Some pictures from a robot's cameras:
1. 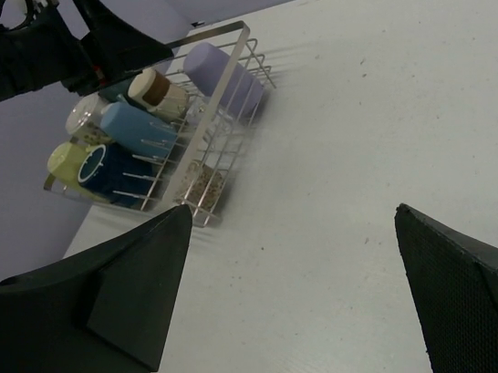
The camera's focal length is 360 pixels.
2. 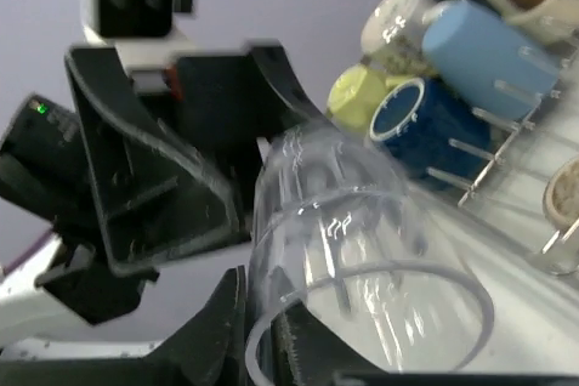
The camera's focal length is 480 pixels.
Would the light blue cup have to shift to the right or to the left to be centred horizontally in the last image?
Left.
